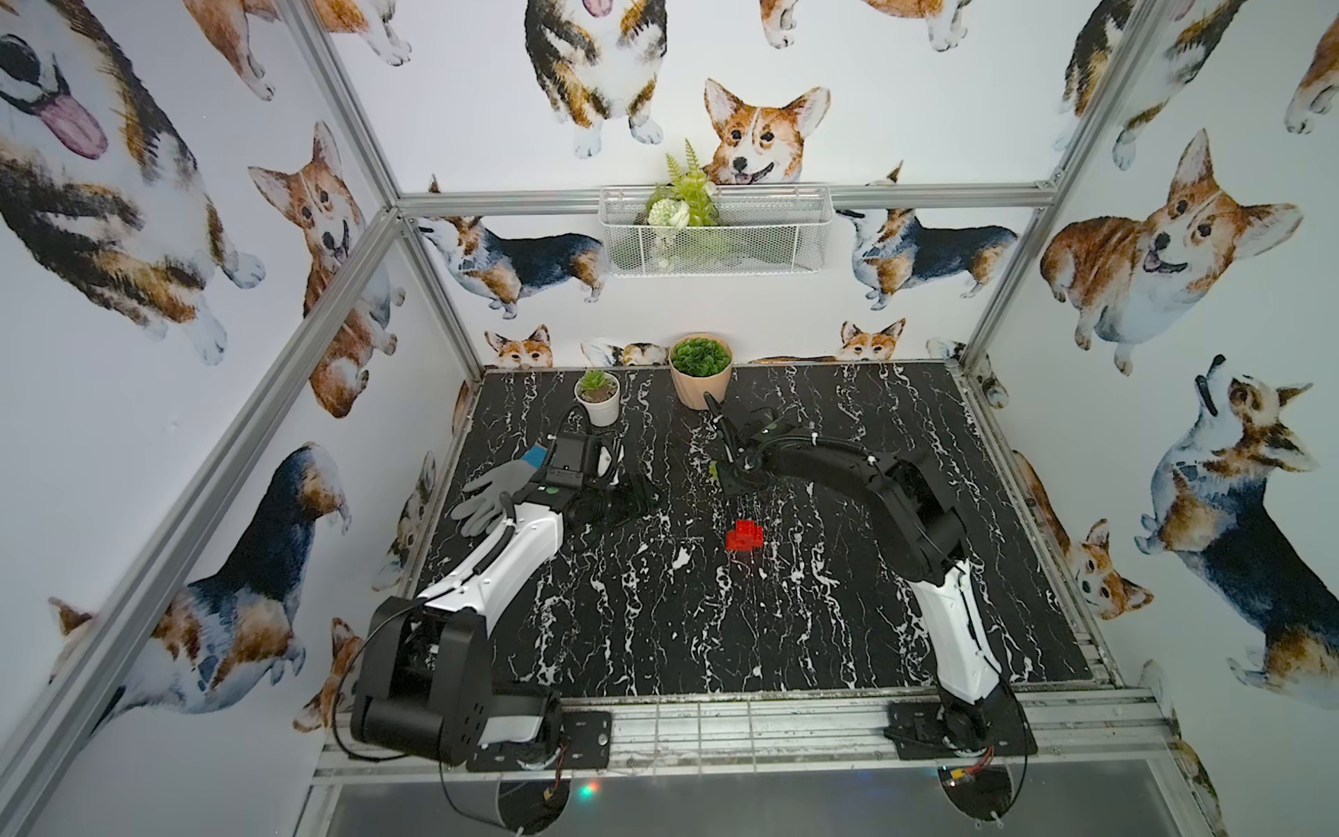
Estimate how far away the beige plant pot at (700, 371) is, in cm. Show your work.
Edges: (668, 371), (731, 371)
Actual size ~ 13.1 cm
Apparent size = 731 - 668 = 63 px
Focal length ~ 520 px
Depth = focal length * actual size / apparent size = 520 * 13.1 / 63 = 108.1 cm
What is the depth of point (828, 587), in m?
0.900
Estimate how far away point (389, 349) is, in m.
0.930
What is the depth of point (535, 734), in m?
0.638
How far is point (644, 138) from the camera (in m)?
0.891
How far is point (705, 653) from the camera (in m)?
0.834
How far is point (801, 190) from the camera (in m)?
0.947
